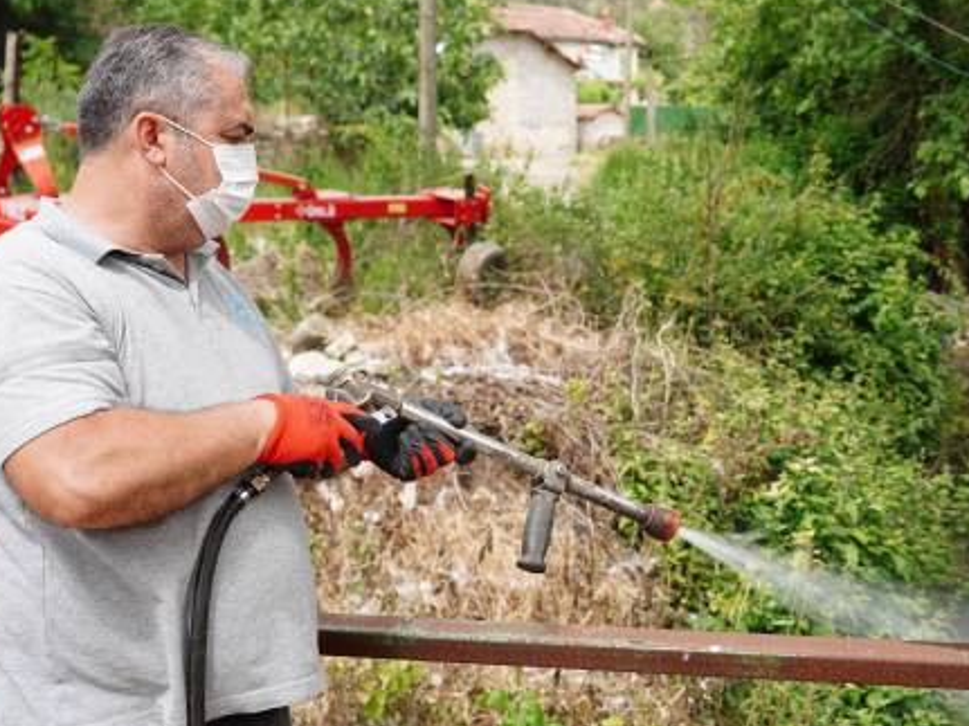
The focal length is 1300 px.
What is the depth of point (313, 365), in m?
6.805
